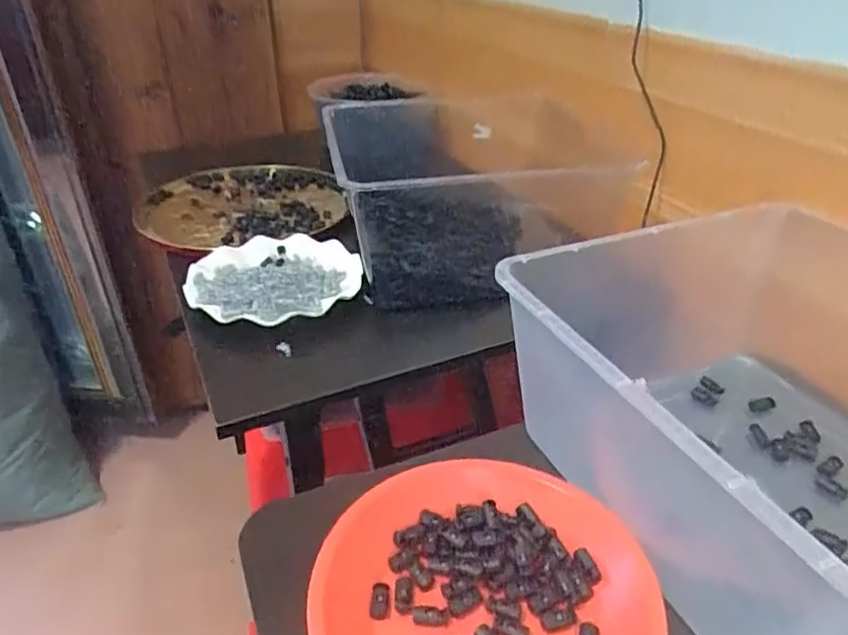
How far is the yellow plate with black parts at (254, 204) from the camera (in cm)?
90.3
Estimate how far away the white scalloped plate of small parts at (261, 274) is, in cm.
68.4
